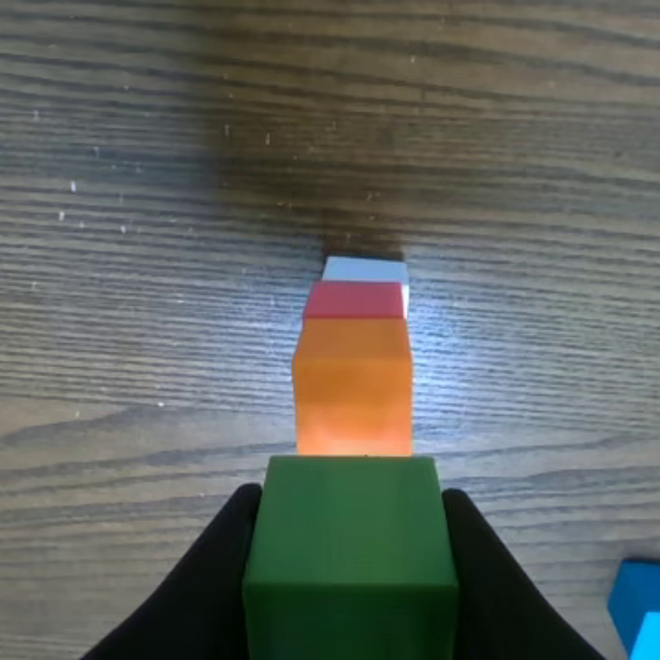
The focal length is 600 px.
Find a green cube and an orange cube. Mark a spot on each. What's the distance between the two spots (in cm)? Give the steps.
Green cube: at (352, 571), depth ≈ 7.7 cm
Orange cube: at (352, 358), depth ≈ 12.9 cm
Gap across the image ≈ 2.6 cm
Depth gap = 12.9 - 7.7 = 5.2 cm
Distance = √(gap across the image² + depth gap²) = √(2.6² + 5.2²) = 5.8 cm
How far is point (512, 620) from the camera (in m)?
0.065
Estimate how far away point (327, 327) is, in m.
0.143
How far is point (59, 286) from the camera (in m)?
0.206
